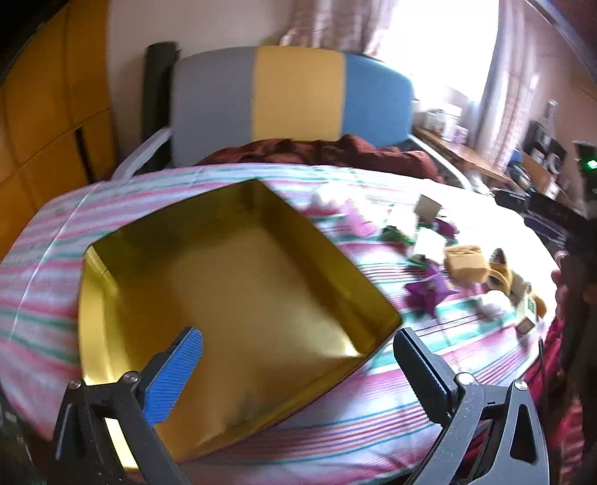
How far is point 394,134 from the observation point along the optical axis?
2.963 feet

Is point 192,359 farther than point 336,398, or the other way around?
point 336,398

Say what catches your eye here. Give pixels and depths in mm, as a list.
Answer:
- gold square tin (123, 243): 249 mm
- yellow block (466, 263): 272 mm
- dark red blanket (336, 149): 760 mm
- striped cloth (373, 425): 157 mm

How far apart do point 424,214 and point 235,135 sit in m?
0.812

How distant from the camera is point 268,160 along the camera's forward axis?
0.634 meters

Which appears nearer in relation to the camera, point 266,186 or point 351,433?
point 351,433

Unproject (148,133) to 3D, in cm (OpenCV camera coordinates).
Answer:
(-71.2, -61.4, 80.0)

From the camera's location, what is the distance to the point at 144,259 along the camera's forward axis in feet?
0.877

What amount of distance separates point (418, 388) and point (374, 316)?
0.143 m

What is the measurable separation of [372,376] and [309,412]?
0.225ft

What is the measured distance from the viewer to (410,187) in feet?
1.595

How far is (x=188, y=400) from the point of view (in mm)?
164

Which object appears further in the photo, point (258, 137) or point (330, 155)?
point (258, 137)

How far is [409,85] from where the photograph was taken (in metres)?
0.768

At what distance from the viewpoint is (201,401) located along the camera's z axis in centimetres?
16.6

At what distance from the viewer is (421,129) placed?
1.086 meters

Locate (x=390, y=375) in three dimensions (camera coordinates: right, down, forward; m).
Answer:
(0.091, 0.112, 0.190)

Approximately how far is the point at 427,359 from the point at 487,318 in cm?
28.7
